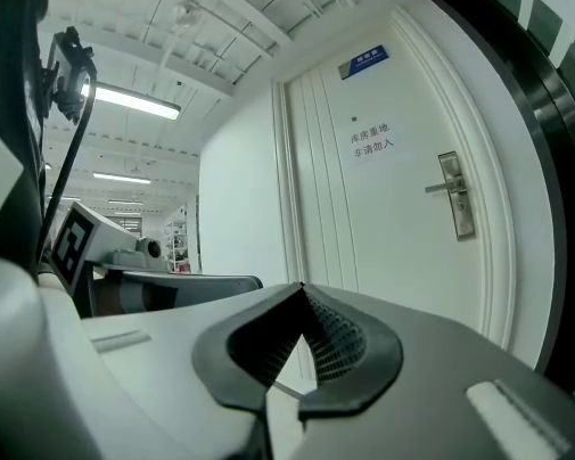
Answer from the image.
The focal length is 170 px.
1. I need to know: is pixel (422,85) over 20 cm from the camera?
a) No b) Yes
b)
2. Camera distance of pixel (288,137)?
a) 46.4 cm b) 100.0 cm
b)
3. Please tell me the depth of pixel (259,145) as seen from the camera.
a) 120.6 cm b) 338.1 cm c) 202.0 cm
a)
4. Tell me the distance between the camera and pixel (438,186).
a) 97.0 cm b) 393.3 cm c) 195.3 cm d) 48.2 cm
d)
5. What's the z-distance of pixel (261,220) from the camera?
a) 81.2 cm b) 56.0 cm c) 117.6 cm
c)
6. Camera-to-pixel (259,253) range?
a) 119.5 cm b) 84.6 cm
a)
7. From pixel (261,220), how far is pixel (259,253)?
a) 22.8 cm b) 41.4 cm
a)
8. What is the distance between the camera and pixel (268,97)?
a) 28.2 cm b) 114.9 cm c) 56.9 cm d) 14.0 cm
b)
